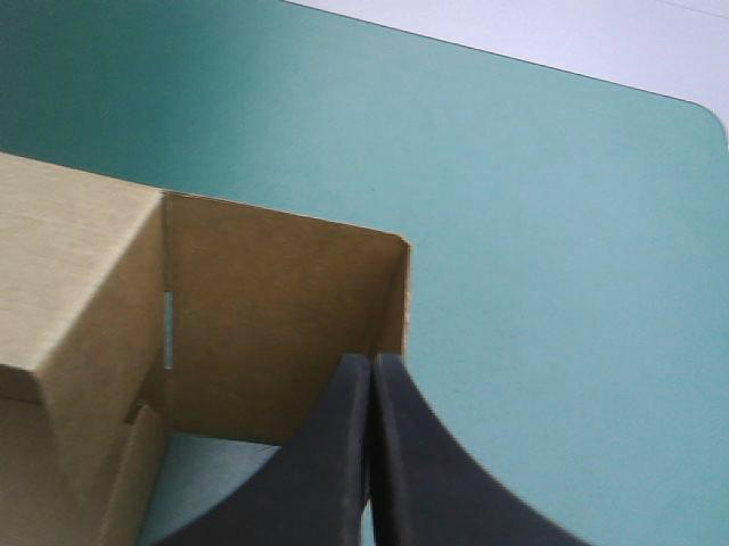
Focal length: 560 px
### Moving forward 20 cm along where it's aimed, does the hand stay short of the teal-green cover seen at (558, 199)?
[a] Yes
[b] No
[a]

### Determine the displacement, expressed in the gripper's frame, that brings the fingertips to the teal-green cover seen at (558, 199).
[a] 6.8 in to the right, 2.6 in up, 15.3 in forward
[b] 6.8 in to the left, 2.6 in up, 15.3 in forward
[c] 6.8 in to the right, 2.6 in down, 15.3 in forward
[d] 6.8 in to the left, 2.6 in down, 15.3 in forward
[c]

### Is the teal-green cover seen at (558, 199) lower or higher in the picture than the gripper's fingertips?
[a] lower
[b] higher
[b]

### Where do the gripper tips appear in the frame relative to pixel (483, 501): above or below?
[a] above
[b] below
[a]

